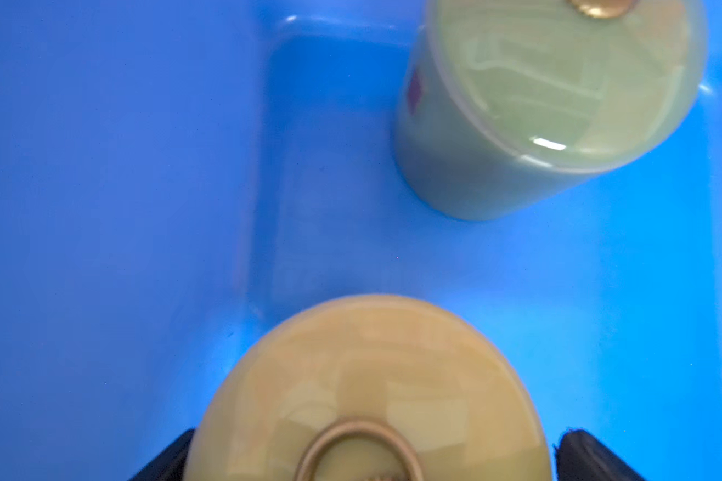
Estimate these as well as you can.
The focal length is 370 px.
From the tips of the fingers, how far is it to the tea canister @ (367, 420) (inches)? 1.5 inches
